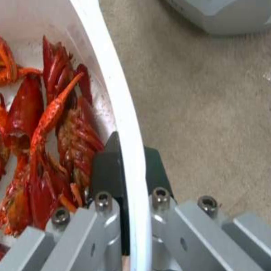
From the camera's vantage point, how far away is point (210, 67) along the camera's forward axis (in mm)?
692

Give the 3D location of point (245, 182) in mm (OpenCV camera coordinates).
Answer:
(308, 100, 679)

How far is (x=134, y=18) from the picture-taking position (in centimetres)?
73.7

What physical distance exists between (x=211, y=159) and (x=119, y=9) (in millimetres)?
471

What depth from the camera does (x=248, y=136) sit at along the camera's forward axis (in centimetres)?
67.7

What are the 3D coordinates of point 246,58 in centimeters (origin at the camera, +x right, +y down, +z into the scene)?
(31.4, -16.7, 67.8)

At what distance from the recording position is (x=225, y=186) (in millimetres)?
691

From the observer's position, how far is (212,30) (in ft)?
2.112

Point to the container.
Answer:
[122,99]

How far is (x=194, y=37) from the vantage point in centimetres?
69.9

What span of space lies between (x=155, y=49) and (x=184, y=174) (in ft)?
1.021

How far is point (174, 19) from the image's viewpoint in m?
0.709

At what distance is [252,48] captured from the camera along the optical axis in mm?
676

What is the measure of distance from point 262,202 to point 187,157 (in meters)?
0.215

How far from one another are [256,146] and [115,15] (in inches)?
20.93
